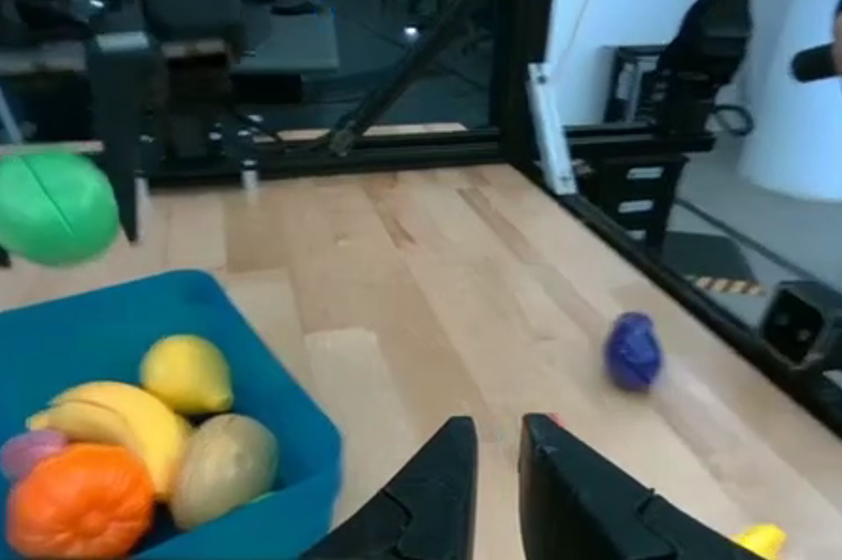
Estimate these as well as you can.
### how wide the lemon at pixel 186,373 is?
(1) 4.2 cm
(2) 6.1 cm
1

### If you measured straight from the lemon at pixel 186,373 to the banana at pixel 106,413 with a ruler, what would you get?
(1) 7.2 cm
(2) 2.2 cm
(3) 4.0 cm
3

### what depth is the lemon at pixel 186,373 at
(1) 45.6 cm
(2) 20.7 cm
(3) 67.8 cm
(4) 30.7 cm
4

